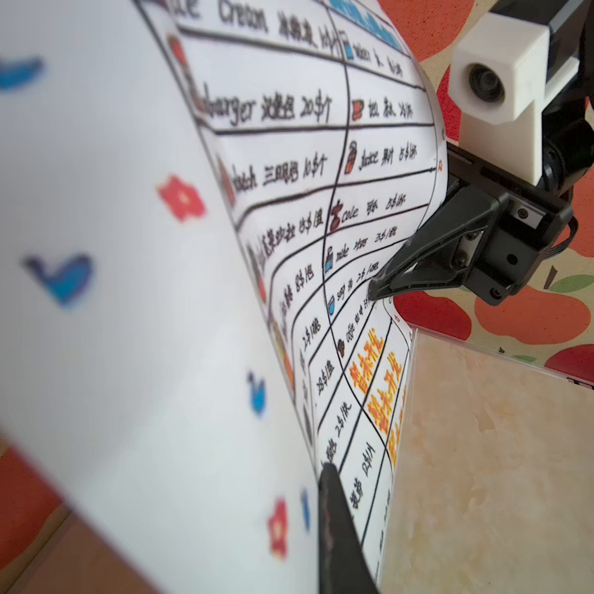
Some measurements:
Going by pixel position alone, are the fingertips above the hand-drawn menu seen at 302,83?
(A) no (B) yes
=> A
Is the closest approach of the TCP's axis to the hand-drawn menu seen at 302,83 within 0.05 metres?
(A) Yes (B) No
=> B
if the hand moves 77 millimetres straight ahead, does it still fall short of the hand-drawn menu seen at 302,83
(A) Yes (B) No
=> B
